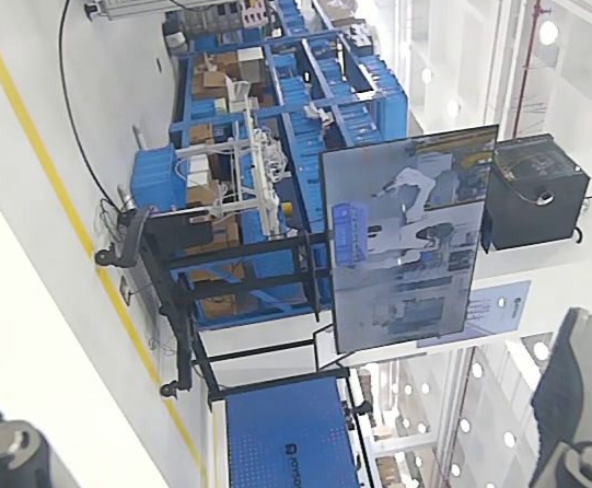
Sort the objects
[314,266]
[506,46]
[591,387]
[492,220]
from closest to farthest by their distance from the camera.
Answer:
[591,387] → [314,266] → [492,220] → [506,46]

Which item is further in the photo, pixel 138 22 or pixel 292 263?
pixel 138 22

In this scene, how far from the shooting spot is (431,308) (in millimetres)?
3165

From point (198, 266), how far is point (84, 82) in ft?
3.500

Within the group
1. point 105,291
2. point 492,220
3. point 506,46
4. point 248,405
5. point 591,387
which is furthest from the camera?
point 506,46

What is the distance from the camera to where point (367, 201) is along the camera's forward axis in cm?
263.8

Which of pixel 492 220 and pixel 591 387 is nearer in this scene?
pixel 591 387

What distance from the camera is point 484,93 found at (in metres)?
5.792

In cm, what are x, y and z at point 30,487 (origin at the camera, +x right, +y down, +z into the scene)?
(-3.9, 3.5, 7.3)

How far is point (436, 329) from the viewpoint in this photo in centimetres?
331.5

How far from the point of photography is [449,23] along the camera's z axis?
584.3cm

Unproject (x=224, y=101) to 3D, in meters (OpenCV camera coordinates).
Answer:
(-0.571, -1.143, 4.363)

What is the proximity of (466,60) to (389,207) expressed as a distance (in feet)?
12.702

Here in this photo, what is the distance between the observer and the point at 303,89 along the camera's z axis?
177.00 inches

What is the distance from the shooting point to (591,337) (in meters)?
0.108

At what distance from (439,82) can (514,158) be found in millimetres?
2611

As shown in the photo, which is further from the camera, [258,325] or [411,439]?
[411,439]

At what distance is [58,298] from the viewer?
74.94 inches

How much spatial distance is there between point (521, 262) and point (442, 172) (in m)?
1.569

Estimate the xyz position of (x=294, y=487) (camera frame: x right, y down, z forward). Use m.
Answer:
(-0.011, 1.707, 3.535)

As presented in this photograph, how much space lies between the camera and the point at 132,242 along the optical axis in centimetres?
233.7

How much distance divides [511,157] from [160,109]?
2.627 meters

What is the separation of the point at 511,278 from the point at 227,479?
8.304ft
